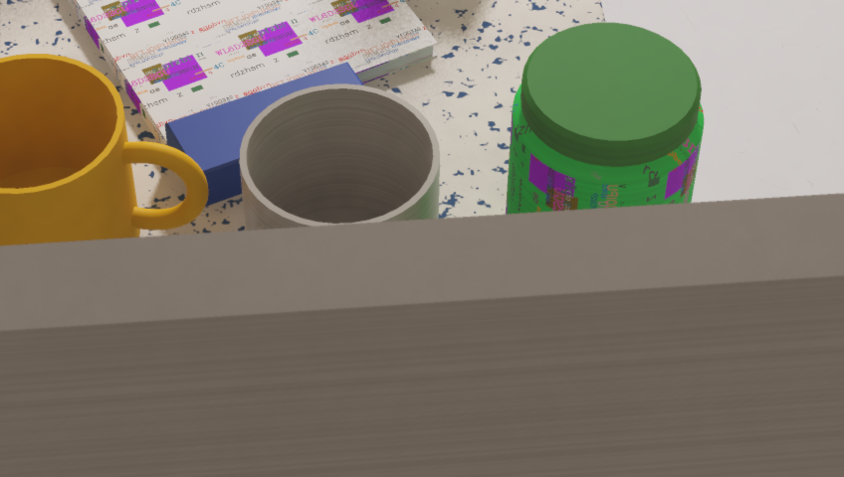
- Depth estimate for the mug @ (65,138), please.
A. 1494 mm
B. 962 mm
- B. 962 mm
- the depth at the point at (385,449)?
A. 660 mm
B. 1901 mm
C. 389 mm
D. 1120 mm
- C. 389 mm
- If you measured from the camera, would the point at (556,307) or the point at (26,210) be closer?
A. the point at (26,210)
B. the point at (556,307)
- B. the point at (556,307)
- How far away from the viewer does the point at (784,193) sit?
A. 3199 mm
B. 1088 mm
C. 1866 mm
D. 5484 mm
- C. 1866 mm
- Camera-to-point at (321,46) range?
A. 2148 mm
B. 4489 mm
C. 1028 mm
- C. 1028 mm
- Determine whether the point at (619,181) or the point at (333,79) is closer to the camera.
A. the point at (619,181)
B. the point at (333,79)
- A. the point at (619,181)
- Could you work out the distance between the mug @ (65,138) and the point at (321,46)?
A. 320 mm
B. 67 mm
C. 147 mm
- C. 147 mm
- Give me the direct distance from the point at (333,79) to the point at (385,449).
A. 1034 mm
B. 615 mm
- B. 615 mm
